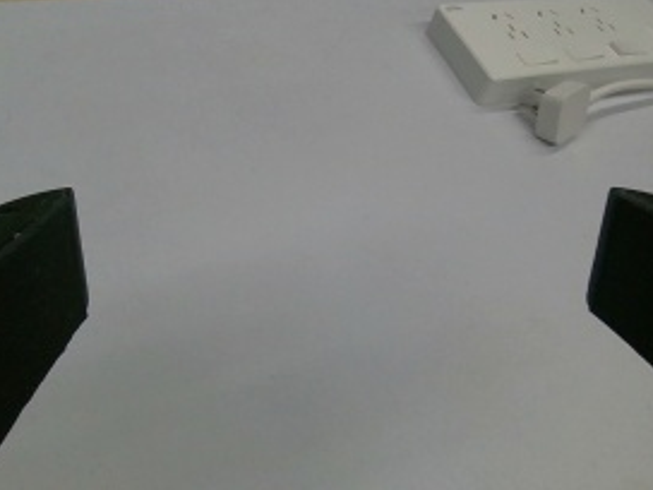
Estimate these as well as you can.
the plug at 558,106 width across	1.5 in
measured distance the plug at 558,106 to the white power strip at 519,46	2.6 in
